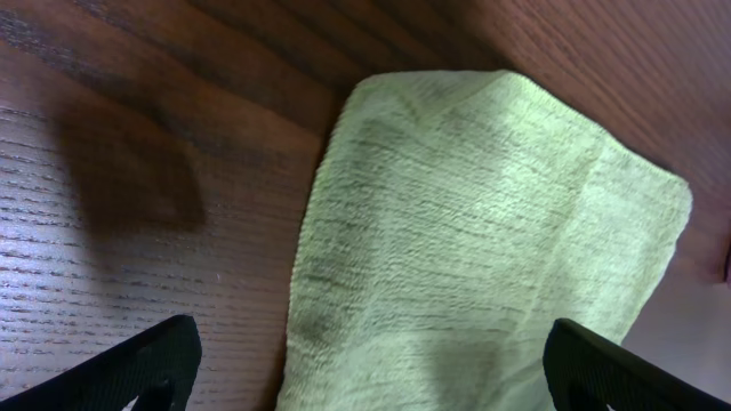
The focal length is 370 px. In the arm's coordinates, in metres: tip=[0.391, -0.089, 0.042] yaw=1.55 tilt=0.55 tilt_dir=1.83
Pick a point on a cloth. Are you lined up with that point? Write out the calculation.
Cloth: at (493, 224)
Where the gripper would land: (294, 259)
Gap right in the image: about 0.096 m
Gap up in the image: about 0.000 m
Image right, in the arm's axes = (cos(yaw), sin(yaw)) = (cos(1.55), sin(1.55)) = (0.021, 1.000)
Image up, in the arm's axes = (-sin(yaw), cos(yaw)) = (-1.000, 0.021)
Move = gap right * image right + gap up * image up = 0.096 * (0.021, 1.000) + 0.000 * (-1.000, 0.021) = (0.002, 0.096) m
New position = tip + move = (0.391, -0.089) + (0.002, 0.096) = (0.393, 0.007) m
Distance to move = sqrt(0.002^2 + 0.096^2) = 0.096 m
Lined up (within 0.02 m)? 0.096 >= 0.02, so no
